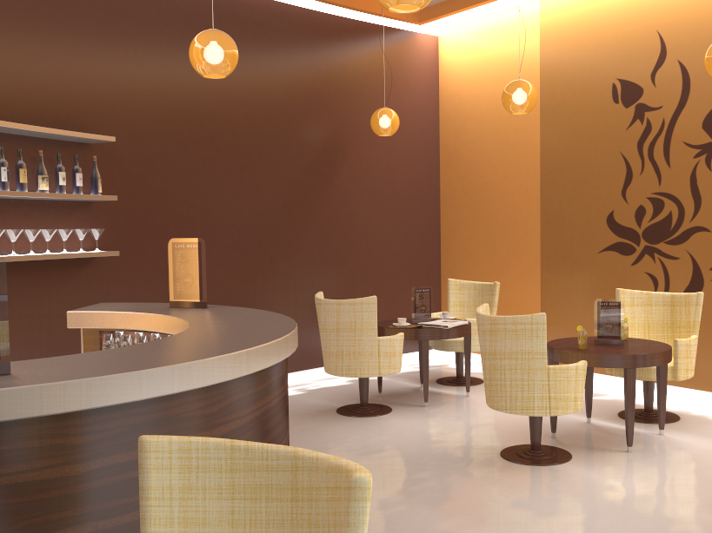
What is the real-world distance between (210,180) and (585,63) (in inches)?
148

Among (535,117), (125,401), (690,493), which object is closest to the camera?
(125,401)

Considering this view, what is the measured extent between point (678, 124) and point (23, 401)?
19.7 ft

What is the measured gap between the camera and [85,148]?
19.7 ft

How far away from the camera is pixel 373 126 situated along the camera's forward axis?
7.81 meters

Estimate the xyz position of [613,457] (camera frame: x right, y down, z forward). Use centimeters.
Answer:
(172, 128, 508)

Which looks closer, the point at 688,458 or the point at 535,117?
the point at 688,458

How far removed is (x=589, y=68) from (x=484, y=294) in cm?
245

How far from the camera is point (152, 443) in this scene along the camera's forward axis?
80.5 inches

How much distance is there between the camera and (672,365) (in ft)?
19.2

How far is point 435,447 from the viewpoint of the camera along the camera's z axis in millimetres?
5424

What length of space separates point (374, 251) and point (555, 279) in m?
2.00

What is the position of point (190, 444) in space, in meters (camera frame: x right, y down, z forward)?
(-0.44, 0.48, 2.08)

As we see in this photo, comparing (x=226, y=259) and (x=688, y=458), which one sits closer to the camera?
(x=688, y=458)

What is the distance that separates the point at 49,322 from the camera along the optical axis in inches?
225

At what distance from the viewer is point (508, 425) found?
5.97 metres

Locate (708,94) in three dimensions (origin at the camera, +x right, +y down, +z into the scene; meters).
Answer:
(2.99, -1.46, 6.44)

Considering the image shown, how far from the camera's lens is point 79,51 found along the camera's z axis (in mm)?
5937

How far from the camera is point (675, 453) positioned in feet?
16.9

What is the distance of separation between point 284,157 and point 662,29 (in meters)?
3.71

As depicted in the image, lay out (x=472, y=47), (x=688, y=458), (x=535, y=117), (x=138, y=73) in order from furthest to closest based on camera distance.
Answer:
1. (x=472, y=47)
2. (x=535, y=117)
3. (x=138, y=73)
4. (x=688, y=458)

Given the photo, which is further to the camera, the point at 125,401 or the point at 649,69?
the point at 649,69

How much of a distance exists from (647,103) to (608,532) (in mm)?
4387
